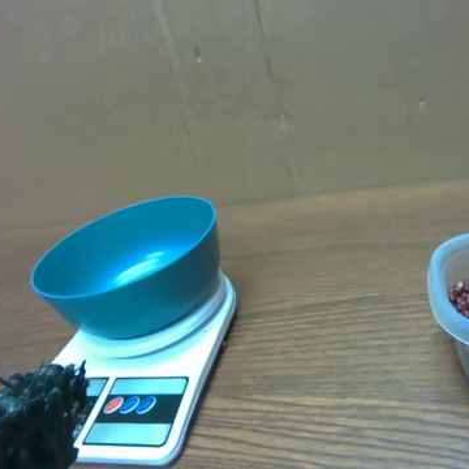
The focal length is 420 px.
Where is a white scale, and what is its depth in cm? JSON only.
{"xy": [147, 371], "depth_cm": 34.0}
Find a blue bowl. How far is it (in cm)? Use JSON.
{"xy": [159, 241], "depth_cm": 45.2}
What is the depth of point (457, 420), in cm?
27.2
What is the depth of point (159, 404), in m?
0.312
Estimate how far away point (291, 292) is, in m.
0.433
